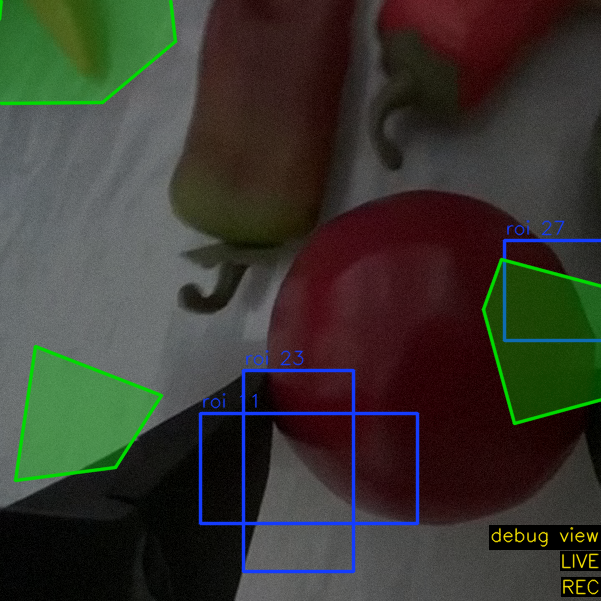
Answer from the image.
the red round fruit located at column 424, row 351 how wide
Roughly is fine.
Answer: 60 millimetres
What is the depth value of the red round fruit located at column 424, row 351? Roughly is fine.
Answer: 86 millimetres
